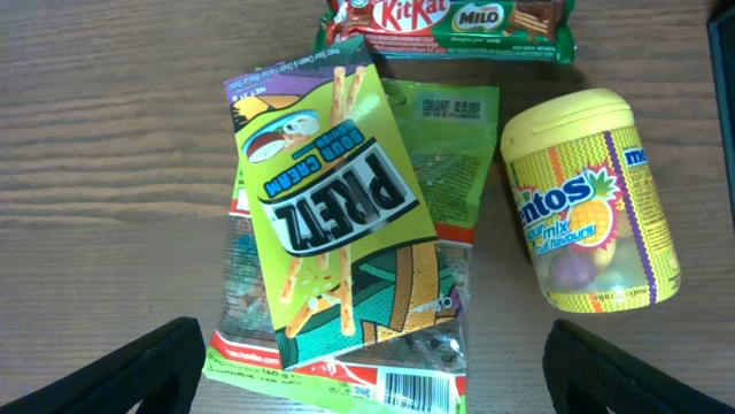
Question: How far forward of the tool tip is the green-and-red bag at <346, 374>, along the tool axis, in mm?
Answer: Estimated 57 mm.

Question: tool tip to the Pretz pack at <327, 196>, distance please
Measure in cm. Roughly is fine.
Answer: It measures 9 cm.

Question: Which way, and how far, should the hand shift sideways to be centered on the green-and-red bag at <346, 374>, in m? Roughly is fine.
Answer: Estimate: 0.01 m to the left.

